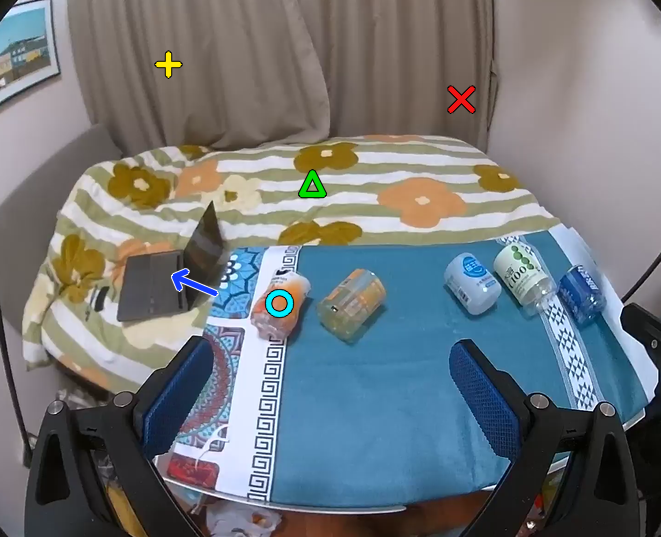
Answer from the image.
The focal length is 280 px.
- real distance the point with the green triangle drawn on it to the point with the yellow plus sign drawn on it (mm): 996
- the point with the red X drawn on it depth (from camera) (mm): 1214
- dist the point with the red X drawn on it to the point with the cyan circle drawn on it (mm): 1496
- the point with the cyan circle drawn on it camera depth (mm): 348
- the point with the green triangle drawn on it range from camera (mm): 983
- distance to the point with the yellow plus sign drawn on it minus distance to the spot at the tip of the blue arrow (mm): 203
